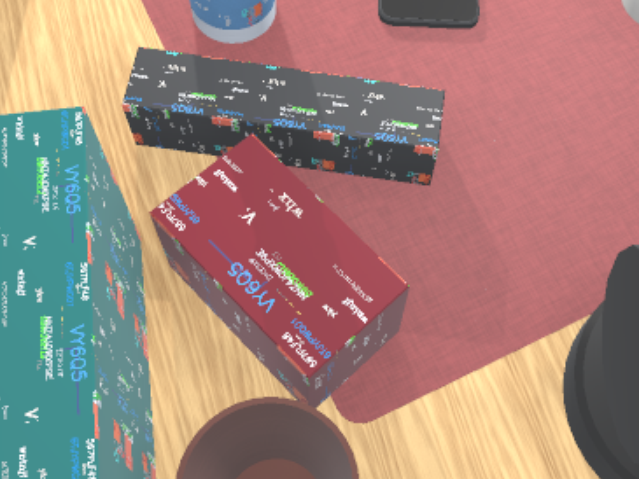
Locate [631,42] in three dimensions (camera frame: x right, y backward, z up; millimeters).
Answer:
(213, -635, 135)

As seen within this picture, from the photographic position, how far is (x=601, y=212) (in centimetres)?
58.5

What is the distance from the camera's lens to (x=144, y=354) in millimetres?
536

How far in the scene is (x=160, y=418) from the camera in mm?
538

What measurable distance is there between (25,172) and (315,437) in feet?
0.61

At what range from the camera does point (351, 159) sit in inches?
22.71

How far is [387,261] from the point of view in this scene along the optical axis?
0.57 m

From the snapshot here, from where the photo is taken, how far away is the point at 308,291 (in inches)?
19.09

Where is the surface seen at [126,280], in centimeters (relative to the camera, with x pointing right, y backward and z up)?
(-9.9, -50.5, -2.1)

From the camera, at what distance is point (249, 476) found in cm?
52.1

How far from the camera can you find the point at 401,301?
19.65 inches

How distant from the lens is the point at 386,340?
21.46 inches

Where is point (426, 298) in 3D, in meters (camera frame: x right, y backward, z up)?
(0.063, -0.564, -0.035)
